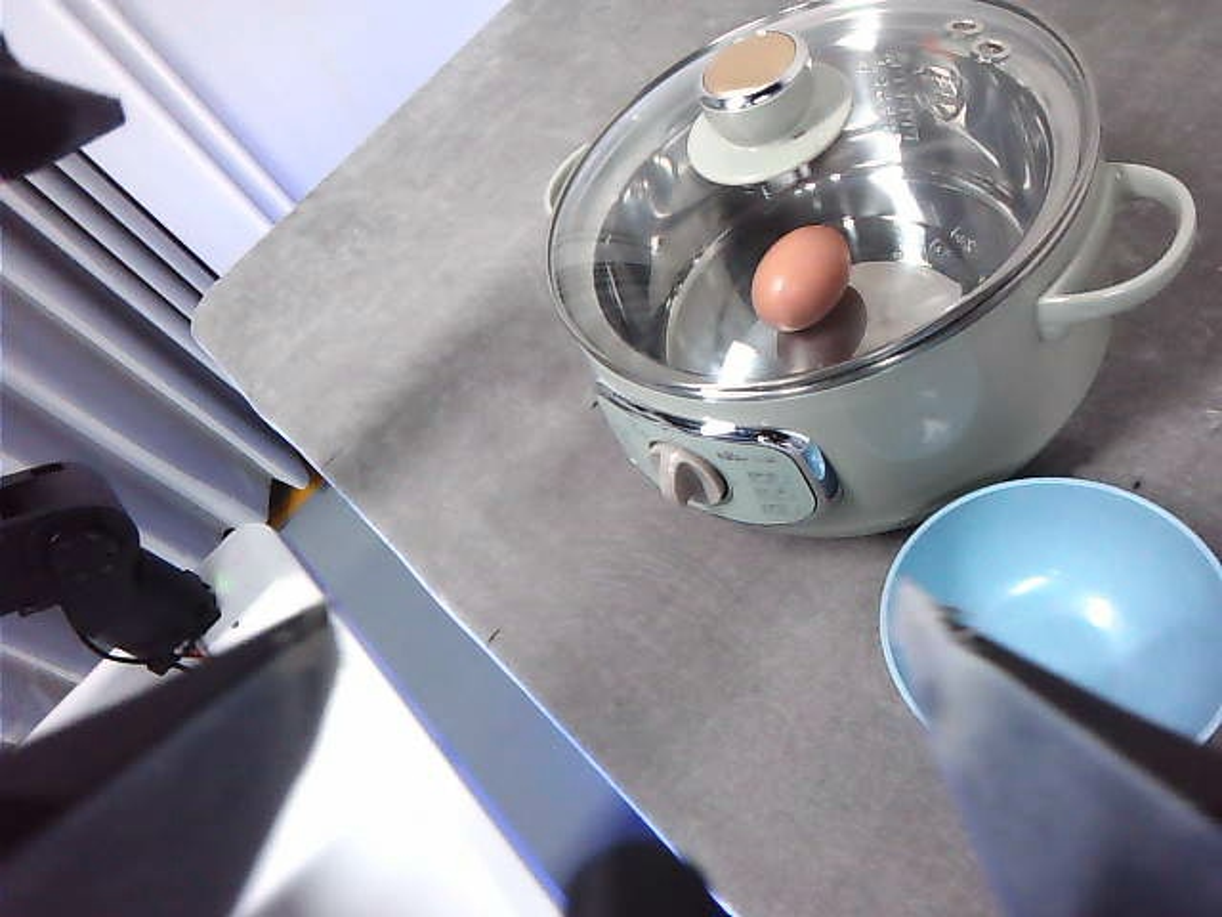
From the camera's view, the space between the lid and the knob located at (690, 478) lies on which side of the lid, right or left? -> left
When passing the knob over to the lid, does the object travel leftward in the photo? -> no
Counting pixel columns from the left edge, does the brown egg located at (799, 281) come before the middle column? -> no
Hit the brown egg located at (799, 281) sideways toward the farthest side edge of the frame. Which way is that, right or left? -> left
